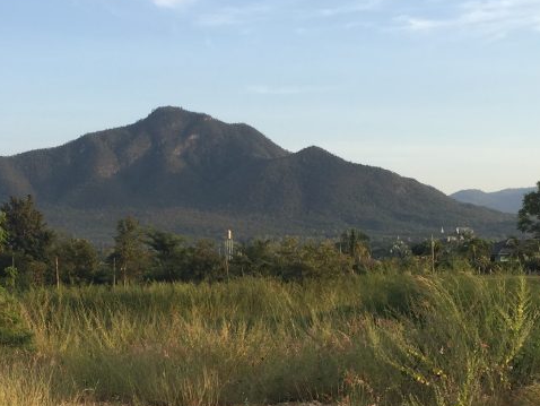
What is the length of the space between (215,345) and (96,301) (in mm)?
7543

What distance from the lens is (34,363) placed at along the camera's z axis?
967cm

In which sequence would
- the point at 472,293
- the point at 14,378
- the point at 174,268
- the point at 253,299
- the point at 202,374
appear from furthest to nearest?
the point at 174,268 → the point at 253,299 → the point at 472,293 → the point at 202,374 → the point at 14,378

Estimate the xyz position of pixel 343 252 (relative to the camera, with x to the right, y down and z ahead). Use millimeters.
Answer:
(1842, 1268, 24006)

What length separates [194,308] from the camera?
15112 mm

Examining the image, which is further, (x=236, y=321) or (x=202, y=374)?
(x=236, y=321)

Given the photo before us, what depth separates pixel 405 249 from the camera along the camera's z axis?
29360 mm

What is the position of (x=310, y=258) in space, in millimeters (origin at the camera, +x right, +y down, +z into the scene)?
(842, 1195, 20281)

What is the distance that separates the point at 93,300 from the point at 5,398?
11767 mm

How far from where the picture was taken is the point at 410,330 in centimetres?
1058

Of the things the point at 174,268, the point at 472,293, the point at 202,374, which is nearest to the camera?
the point at 202,374

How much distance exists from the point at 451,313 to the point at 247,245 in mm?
24233

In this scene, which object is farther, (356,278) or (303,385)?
(356,278)

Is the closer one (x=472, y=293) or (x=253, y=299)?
(x=472, y=293)

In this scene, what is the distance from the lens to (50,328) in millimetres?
13081

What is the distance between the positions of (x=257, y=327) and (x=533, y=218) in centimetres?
4472

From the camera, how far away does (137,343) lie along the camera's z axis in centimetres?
1148

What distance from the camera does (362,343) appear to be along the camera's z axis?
10.3 metres

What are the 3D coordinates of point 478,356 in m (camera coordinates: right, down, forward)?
(1.79, 1.34, 8.34)

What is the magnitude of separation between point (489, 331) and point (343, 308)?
5.77 metres

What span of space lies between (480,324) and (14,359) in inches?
206

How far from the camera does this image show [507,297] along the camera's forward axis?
1228cm

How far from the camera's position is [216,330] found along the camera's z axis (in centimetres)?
1214
